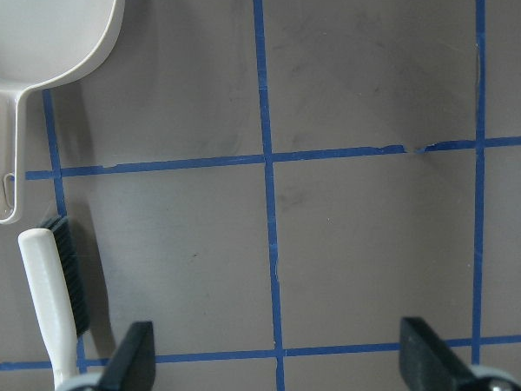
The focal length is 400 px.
Find the gripper displacement, left-right and up-down in the camera view, that aligns it with the dustpan handle at (6, 169).
[A] left 24.9 cm, then down 4.9 cm
[B] left 24.9 cm, then up 4.9 cm
[C] right 24.9 cm, then up 4.9 cm
[D] right 24.9 cm, then down 4.9 cm
B
From the tips of the fingers, how far forward along the approach axis is the brush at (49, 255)?
[A] 52.1 cm
[B] 26.1 cm
B
Give the sideways, vertical and forward/back distances from the fingertips to the white dustpan.
[A] right 23.9 cm, then up 19.8 cm, then forward 30.0 cm
[B] left 23.9 cm, then up 19.8 cm, then forward 30.0 cm
[C] left 23.9 cm, then down 19.8 cm, then forward 30.0 cm
[D] right 23.9 cm, then down 19.8 cm, then forward 30.0 cm
B
sideways move needed to align with the brush?
[A] right 22.0 cm
[B] left 22.0 cm
B
Compute the distance along the gripper's forward axis from the finger tips to the dustpan handle at (6, 169).
[A] 34.5 cm
[B] 24.3 cm
B
